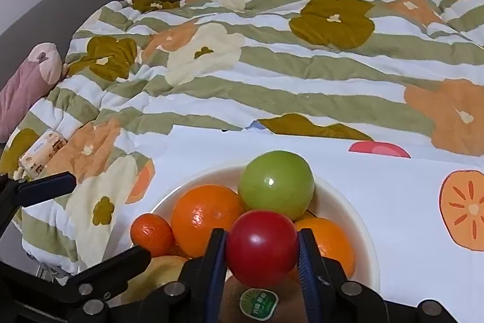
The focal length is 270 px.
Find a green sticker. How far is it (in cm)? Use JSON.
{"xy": [257, 304], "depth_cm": 13.1}
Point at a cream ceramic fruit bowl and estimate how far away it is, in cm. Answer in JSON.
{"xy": [328, 204], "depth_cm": 20.2}
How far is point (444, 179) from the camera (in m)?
0.219
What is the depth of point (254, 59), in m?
0.659
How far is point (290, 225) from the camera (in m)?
0.111
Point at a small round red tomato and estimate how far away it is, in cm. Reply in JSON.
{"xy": [262, 240], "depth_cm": 10.2}
